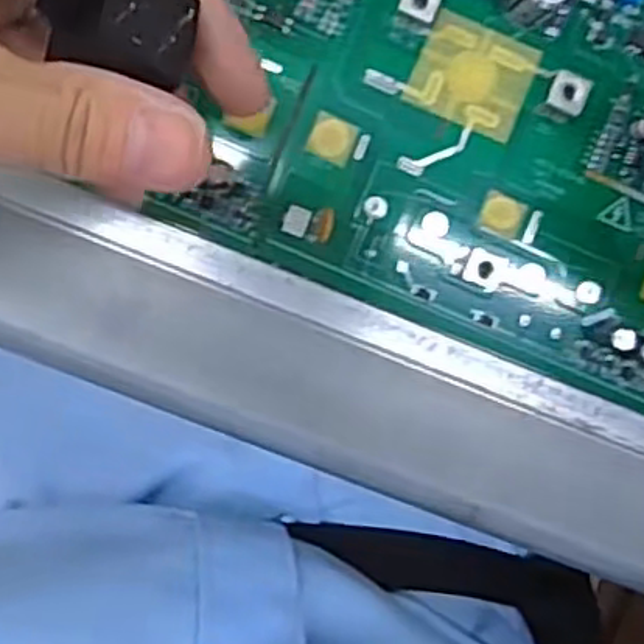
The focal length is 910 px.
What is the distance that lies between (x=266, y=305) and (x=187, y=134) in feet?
0.291

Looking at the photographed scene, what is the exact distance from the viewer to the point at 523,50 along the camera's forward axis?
0.253m

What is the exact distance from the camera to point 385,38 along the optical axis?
0.251 meters

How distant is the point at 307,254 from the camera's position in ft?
0.835

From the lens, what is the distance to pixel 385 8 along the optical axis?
0.250 meters

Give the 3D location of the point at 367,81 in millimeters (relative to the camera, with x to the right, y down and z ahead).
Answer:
(13, -68, 252)

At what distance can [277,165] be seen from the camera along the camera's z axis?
25.3cm

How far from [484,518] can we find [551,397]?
0.039 metres

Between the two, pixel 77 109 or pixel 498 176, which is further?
pixel 498 176

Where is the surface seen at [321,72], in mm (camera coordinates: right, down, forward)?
(0, -70, 250)

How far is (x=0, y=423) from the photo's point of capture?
1.159 ft

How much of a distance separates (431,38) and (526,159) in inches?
1.72

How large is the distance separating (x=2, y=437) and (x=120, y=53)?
0.217 meters

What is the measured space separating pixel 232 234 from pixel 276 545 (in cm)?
8.9

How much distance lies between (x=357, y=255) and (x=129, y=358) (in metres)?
0.069

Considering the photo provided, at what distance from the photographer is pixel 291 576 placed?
253 millimetres

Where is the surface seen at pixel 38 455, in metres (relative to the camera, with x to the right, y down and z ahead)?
(-0.106, 0.049, 0.340)

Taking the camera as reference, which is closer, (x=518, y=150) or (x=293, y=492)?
(x=518, y=150)

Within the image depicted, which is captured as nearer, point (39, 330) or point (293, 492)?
point (39, 330)

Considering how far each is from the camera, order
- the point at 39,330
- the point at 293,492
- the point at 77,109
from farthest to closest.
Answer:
1. the point at 293,492
2. the point at 39,330
3. the point at 77,109

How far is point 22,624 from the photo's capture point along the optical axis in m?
0.213

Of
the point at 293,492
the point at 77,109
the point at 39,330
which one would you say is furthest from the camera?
the point at 293,492

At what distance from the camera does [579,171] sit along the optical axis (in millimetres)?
259
